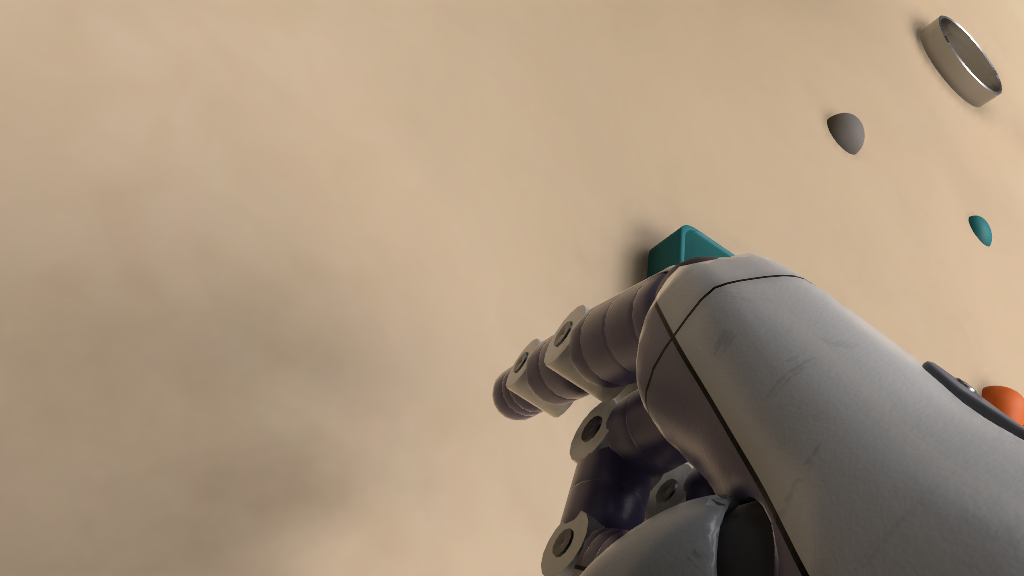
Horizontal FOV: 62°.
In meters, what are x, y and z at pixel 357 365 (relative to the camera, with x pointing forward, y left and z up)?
(0.253, 0.046, -0.023)

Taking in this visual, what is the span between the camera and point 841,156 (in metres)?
0.542

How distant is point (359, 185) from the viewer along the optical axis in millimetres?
288

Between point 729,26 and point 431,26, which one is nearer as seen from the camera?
point 431,26

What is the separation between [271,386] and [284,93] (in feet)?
0.354

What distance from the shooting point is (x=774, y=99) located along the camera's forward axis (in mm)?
523

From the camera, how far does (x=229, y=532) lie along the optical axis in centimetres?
20.8

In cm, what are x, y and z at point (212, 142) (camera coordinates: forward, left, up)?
(26.1, 9.2, 4.4)

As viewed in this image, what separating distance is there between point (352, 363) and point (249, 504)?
0.174 ft

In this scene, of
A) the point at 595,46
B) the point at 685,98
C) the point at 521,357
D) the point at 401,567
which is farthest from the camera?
the point at 685,98

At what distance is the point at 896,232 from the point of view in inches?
21.07

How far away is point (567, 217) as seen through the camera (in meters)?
0.346

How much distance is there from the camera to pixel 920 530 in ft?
0.251

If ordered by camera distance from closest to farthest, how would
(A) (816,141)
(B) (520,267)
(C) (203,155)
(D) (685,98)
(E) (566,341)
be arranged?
(E) (566,341), (C) (203,155), (B) (520,267), (D) (685,98), (A) (816,141)

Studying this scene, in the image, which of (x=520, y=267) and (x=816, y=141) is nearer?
(x=520, y=267)

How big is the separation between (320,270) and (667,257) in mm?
153

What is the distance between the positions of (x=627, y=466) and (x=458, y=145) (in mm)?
183

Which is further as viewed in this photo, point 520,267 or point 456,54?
point 456,54

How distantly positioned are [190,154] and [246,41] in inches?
2.22

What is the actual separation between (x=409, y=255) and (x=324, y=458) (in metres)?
0.080

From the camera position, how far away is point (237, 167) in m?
0.262

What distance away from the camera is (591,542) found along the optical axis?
0.518ft

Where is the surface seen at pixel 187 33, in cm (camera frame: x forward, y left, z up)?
(27.5, 10.5, 8.2)
